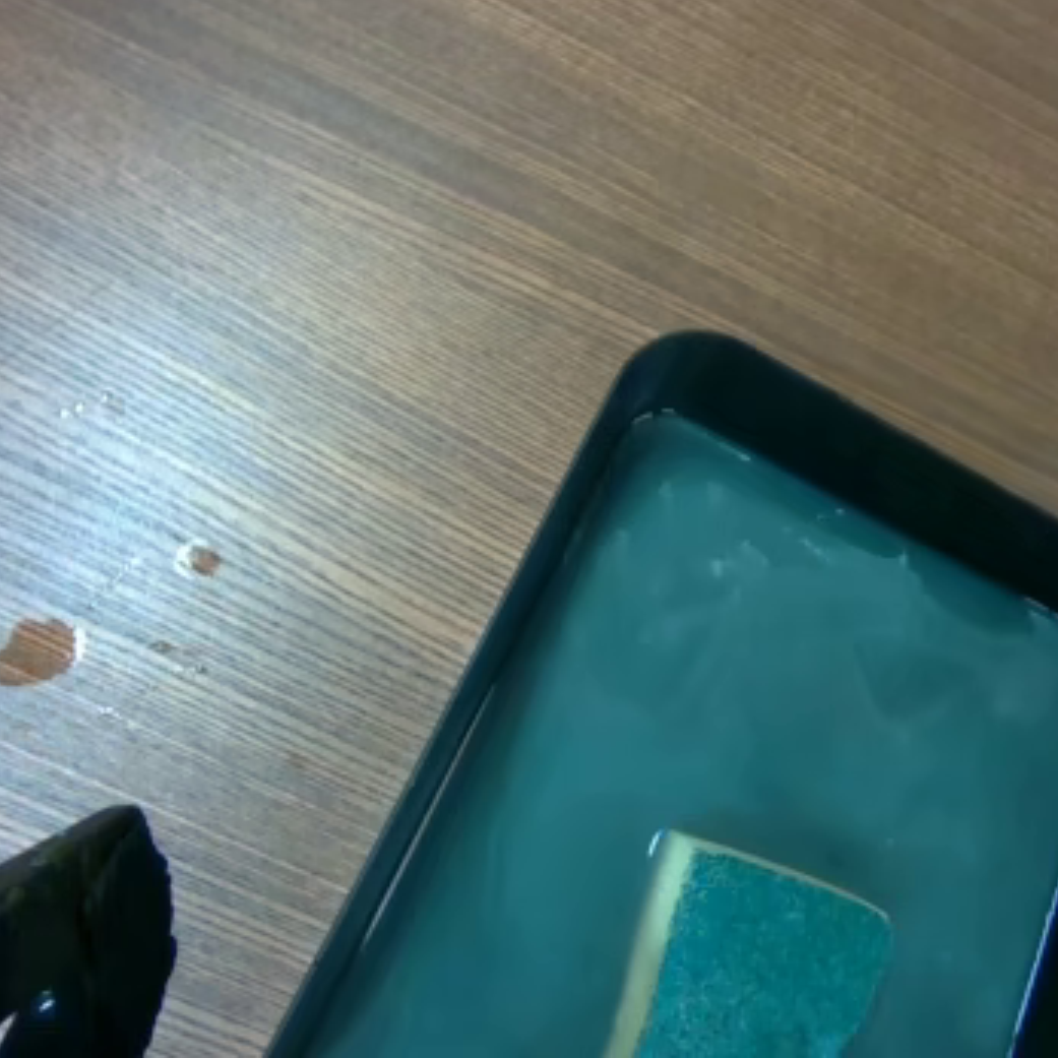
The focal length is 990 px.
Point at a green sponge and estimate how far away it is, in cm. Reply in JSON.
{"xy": [763, 946], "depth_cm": 23.0}
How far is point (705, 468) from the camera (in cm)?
28.7
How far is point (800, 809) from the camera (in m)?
0.269
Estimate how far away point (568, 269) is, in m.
0.297
